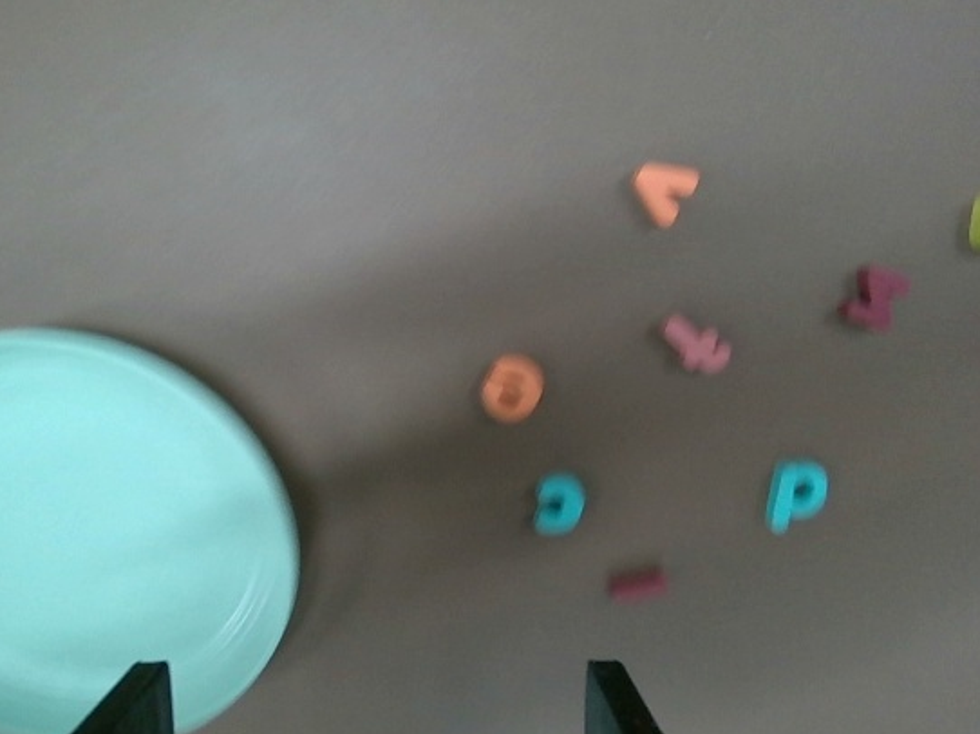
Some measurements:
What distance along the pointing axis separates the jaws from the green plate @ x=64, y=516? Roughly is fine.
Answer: 0.15 m
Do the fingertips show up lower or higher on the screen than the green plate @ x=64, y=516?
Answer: Lower
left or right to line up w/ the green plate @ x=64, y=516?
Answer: Left
